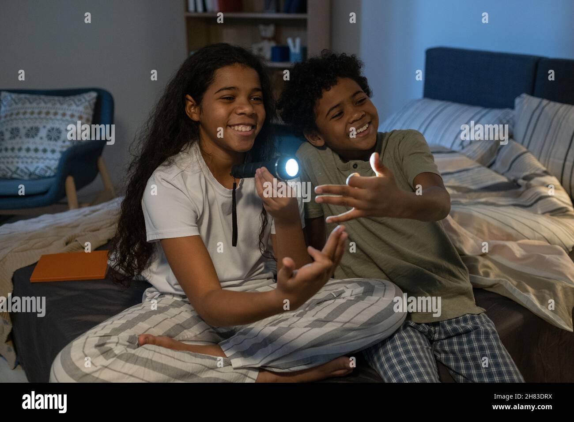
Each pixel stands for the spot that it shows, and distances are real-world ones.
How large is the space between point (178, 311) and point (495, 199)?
128 cm

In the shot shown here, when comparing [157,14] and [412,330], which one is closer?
[412,330]

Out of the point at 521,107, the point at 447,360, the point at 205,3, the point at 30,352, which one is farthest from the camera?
the point at 205,3

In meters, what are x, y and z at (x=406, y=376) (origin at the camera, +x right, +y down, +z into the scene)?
(0.23, 0.32, 1.15)

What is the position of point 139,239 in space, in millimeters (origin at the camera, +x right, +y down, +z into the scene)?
(-346, 66, 1396)

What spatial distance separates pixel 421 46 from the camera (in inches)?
123

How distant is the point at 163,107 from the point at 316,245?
489 millimetres

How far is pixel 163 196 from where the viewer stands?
121 cm

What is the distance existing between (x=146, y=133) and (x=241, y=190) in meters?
0.30

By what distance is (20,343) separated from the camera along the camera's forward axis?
162 cm

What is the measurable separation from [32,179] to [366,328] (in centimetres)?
223

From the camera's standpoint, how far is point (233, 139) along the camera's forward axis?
1257 mm

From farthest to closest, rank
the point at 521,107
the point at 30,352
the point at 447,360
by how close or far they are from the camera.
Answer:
the point at 521,107, the point at 30,352, the point at 447,360

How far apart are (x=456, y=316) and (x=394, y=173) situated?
35 cm

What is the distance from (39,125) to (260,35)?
1532 mm

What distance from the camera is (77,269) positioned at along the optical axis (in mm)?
1630

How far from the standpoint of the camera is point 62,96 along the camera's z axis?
10.3 feet

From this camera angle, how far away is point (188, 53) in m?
3.64

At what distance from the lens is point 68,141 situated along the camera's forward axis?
2.96 meters

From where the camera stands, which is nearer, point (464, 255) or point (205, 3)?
point (464, 255)

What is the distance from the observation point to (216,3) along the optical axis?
355cm

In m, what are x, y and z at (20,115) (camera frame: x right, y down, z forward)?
(-1.33, -0.48, 2.98)

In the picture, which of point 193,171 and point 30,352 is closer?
point 193,171
